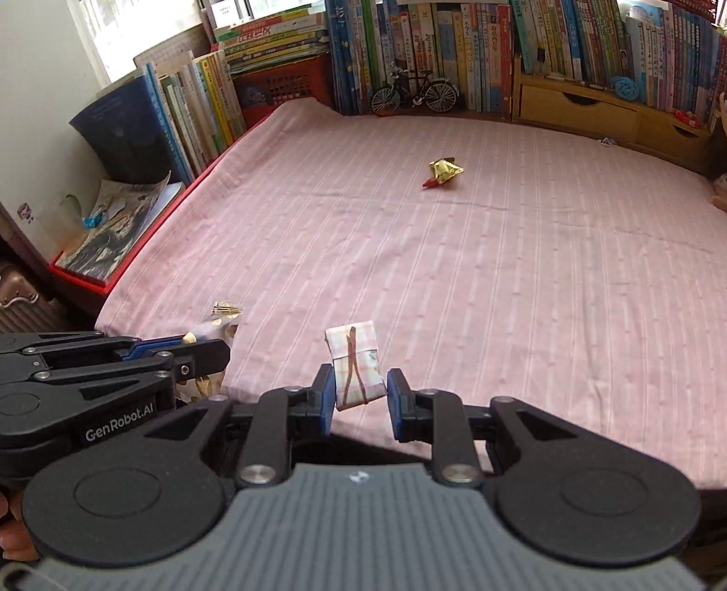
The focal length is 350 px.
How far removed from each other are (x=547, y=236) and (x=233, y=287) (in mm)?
375

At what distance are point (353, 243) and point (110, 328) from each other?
0.32 m

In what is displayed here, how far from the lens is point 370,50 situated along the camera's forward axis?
551 millimetres

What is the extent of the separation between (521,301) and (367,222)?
20.7 centimetres

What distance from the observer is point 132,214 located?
0.48 m

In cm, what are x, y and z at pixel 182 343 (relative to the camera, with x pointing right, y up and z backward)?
(-9.8, -2.6, -16.8)

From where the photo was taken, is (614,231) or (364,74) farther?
(364,74)

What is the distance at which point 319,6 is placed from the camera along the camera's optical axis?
1.584 ft

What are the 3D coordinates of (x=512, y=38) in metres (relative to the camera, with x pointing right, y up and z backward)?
(0.263, 0.450, -0.442)

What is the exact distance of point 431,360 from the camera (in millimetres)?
298

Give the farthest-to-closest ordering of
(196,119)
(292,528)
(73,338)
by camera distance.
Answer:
1. (196,119)
2. (73,338)
3. (292,528)

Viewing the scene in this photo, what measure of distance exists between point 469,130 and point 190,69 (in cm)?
53.8

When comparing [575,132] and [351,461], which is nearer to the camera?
[351,461]

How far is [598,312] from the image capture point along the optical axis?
0.956ft

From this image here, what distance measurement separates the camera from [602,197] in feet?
1.27

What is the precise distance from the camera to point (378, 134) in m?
0.57

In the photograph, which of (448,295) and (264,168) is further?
(264,168)

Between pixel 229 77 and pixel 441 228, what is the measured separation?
57.5 centimetres

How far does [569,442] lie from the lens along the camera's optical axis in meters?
0.06

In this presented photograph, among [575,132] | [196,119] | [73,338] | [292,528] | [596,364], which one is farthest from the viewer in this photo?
[196,119]

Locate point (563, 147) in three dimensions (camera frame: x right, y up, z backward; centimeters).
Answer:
(33.9, 24.8, -47.7)

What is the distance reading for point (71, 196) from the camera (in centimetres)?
47.4

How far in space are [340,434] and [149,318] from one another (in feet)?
0.96
